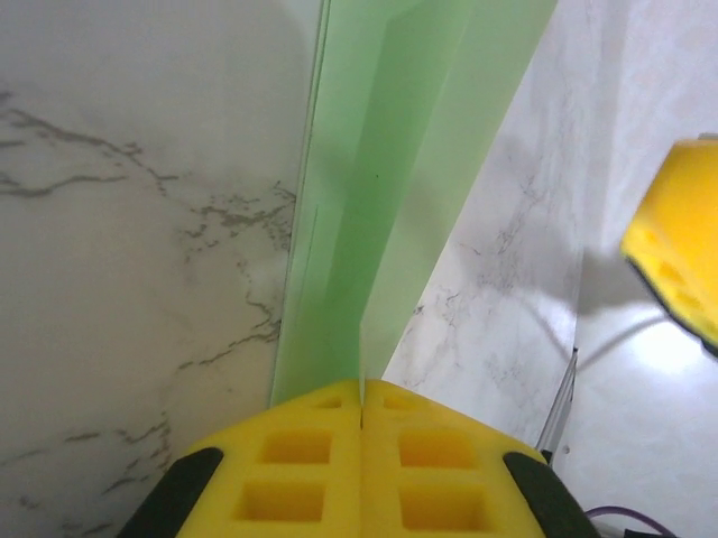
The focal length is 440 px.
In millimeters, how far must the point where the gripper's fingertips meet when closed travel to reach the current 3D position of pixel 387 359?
28

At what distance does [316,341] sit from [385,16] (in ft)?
0.236

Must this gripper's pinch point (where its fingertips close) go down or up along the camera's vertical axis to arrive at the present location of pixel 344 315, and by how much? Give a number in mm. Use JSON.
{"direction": "up", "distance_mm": 19}

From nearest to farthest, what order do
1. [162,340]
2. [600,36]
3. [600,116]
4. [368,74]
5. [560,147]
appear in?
[162,340] < [368,74] < [560,147] < [600,36] < [600,116]

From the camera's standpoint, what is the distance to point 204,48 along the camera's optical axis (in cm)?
6.2

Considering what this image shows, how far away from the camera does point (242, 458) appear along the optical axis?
0.061 meters

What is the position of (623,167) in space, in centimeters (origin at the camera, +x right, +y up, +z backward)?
(32.0, 12.0, -52.4)

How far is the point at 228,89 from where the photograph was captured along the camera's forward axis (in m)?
0.066

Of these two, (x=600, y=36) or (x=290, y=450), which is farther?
(x=600, y=36)

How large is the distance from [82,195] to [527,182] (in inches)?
8.88

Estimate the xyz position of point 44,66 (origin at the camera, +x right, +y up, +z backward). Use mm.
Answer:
(-33, 21, -46)

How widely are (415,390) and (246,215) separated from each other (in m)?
0.092

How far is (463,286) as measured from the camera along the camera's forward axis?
0.551 feet

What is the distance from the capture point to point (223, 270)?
2.75 inches

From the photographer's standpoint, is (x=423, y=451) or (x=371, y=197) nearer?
(x=423, y=451)

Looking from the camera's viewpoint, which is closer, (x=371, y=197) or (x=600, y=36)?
(x=371, y=197)

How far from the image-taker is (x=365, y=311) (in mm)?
105

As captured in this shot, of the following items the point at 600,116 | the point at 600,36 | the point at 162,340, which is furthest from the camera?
the point at 600,116

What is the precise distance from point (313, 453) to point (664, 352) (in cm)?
62.1

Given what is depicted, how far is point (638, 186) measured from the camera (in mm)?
519

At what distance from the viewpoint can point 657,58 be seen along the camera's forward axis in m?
0.483

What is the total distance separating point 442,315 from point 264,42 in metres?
0.108

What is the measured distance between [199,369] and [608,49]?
1.864 ft

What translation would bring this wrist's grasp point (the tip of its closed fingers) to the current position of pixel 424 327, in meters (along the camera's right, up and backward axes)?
(0.021, 0.010, -0.046)

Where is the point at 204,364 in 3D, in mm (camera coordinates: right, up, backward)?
(-24, -15, -69)

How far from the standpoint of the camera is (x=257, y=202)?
7.4 cm

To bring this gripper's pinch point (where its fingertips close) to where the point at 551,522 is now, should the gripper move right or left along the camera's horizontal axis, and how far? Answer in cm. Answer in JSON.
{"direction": "right", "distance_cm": 2.1}
